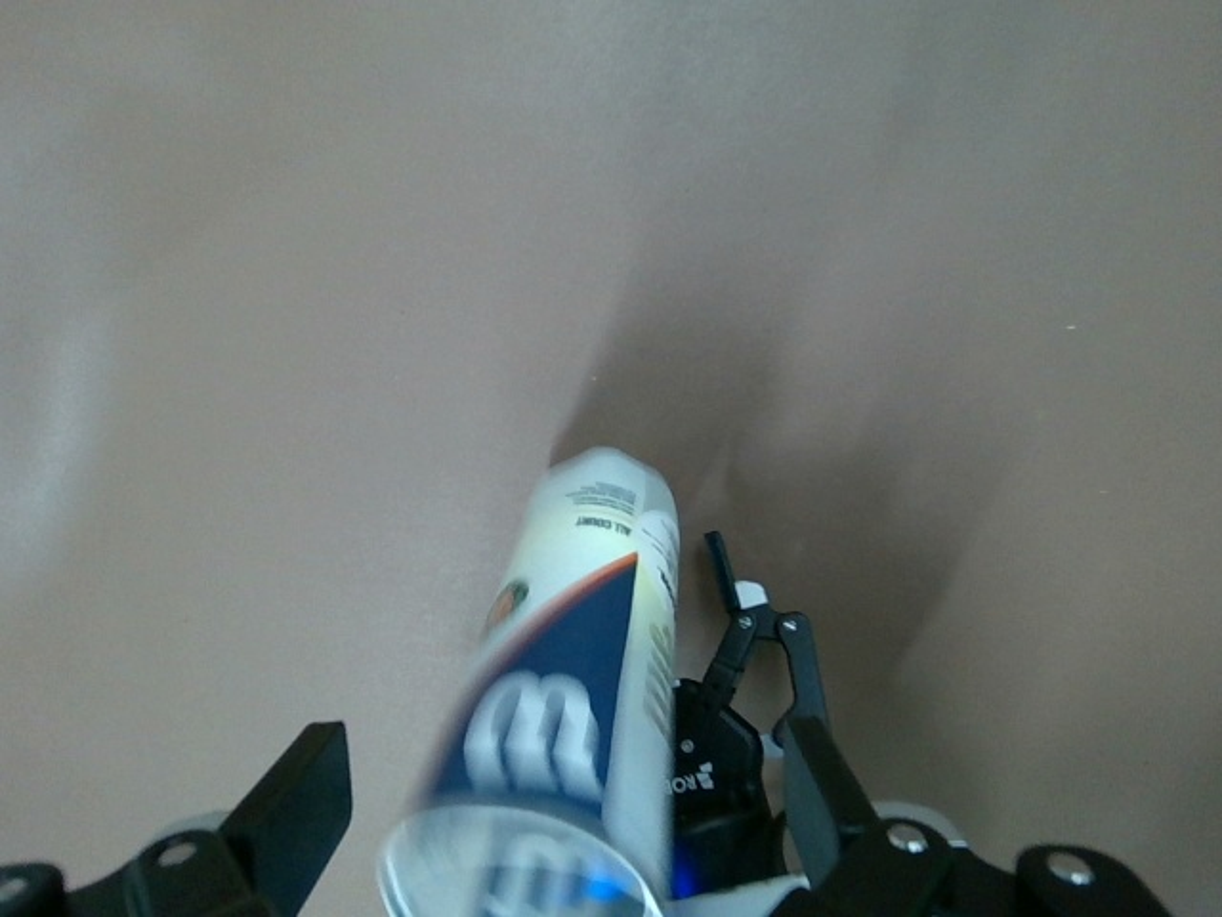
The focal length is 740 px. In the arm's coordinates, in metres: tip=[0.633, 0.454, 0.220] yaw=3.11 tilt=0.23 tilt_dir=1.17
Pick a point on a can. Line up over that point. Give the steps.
Can: pixel (541, 810)
Spot straight below the gripper: (604, 542)
Gap right in the image: about -0.006 m
Gap up in the image: about -0.018 m
Image right, in the arm's axes = (cos(yaw), sin(yaw)) = (cos(3.11), sin(3.11)) = (-1.000, 0.032)
Image up, in the arm's axes = (-sin(yaw), cos(yaw)) = (-0.032, -1.000)
Move = gap right * image right + gap up * image up = -0.006 * (-1.000, 0.032) + (-0.018) * (-0.032, -1.000) = (0.007, 0.018) m
New position = tip + move = (0.633, 0.454) + (0.007, 0.018) = (0.640, 0.472) m
Length of the move = sqrt(0.007^2 + 0.018^2) = 0.019 m
Lined up to begin with (within 0.02 m)? 0.019 < 0.02, so yes
